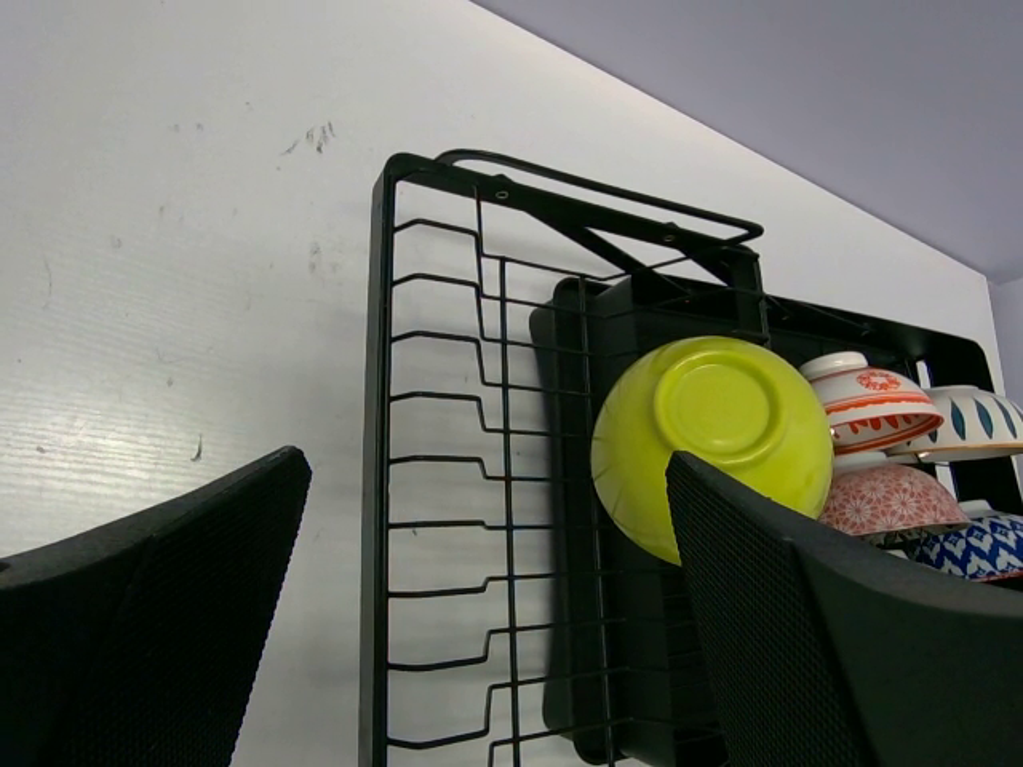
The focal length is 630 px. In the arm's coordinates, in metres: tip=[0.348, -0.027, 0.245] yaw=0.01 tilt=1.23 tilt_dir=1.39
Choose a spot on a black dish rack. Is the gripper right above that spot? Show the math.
Black dish rack: pixel (549, 331)
Spot straight below the gripper: (382, 496)
Gap right in the picture ≈ 0.148 m
Gap up in the picture ≈ 0.137 m
Picture right, in the arm's axes = (cos(yaw), sin(yaw)) = (cos(0.01), sin(0.01)) = (1.000, 0.010)
Picture up, in the arm's axes = (-sin(yaw), cos(yaw)) = (-0.010, 1.000)
Move = gap right × picture right + gap up × picture up = 0.148 × (1.000, 0.010) + 0.137 × (-0.010, 1.000) = (0.147, 0.138) m
New position = tip + move = (0.348, -0.027) + (0.147, 0.138) = (0.495, 0.111) m
Distance to move = √(0.147² + 0.138²) = 0.202 m
Lined up (within 0.02 m)? 0.202 ≥ 0.02, so no
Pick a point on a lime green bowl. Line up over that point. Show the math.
Lime green bowl: pixel (715, 398)
Spot straight below the gripper: (382, 496)
Gap right in the picture ≈ 0.128 m
Gap up in the picture ≈ 0.046 m
Picture right, in the arm's axes = (cos(yaw), sin(yaw)) = (cos(0.01), sin(0.01)) = (1.000, 0.010)
Picture up, in the arm's axes = (-sin(yaw), cos(yaw)) = (-0.010, 1.000)
Move = gap right × picture right + gap up × picture up = 0.128 × (1.000, 0.010) + 0.046 × (-0.010, 1.000) = (0.128, 0.047) m
New position = tip + move = (0.348, -0.027) + (0.128, 0.047) = (0.476, 0.020) m
Distance to move = √(0.128² + 0.047²) = 0.136 m
Lined up before moving (within 0.02 m)? 0.136 ≥ 0.02, so no
